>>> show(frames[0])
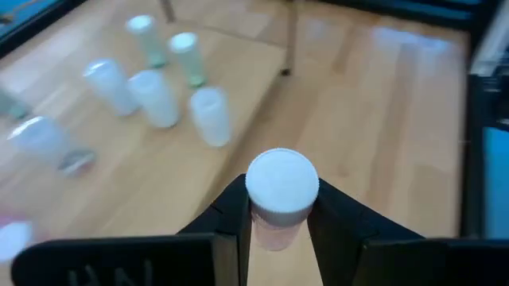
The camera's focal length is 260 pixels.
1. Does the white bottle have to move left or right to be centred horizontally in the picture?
right
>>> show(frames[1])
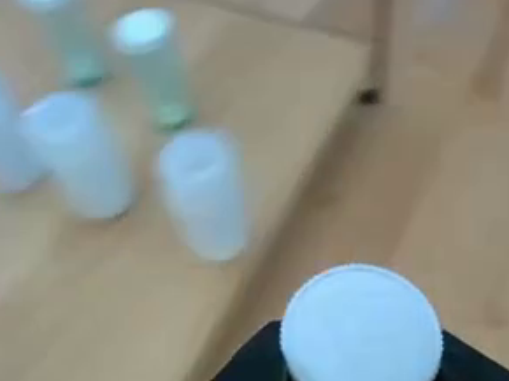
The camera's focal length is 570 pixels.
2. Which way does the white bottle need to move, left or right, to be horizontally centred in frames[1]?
right
